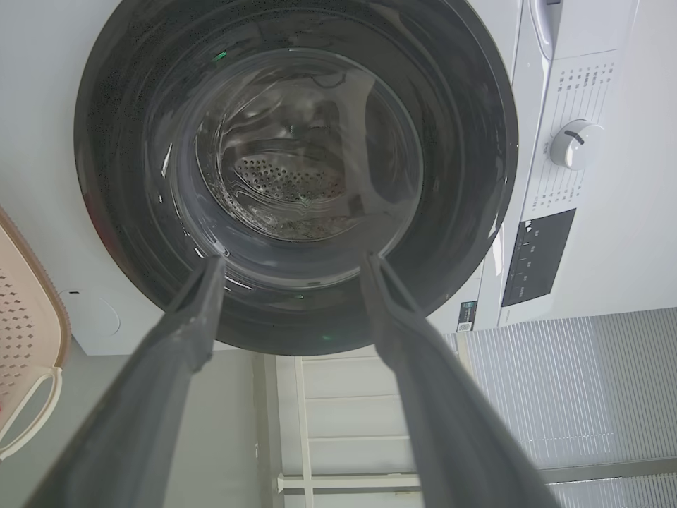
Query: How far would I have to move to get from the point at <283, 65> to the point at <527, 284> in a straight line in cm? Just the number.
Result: 47.4
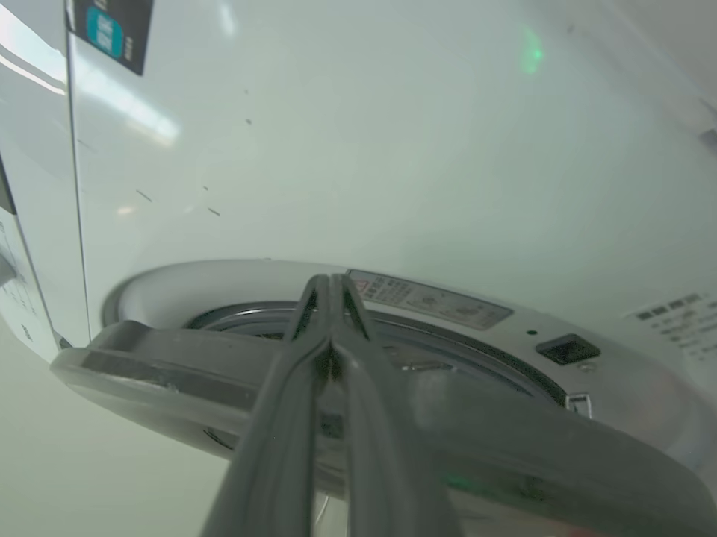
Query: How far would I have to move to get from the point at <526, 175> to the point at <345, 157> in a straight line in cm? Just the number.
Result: 5.4
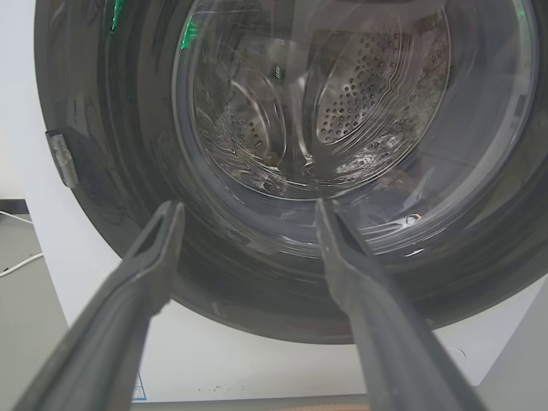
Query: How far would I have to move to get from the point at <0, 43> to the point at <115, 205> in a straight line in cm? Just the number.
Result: 16.0
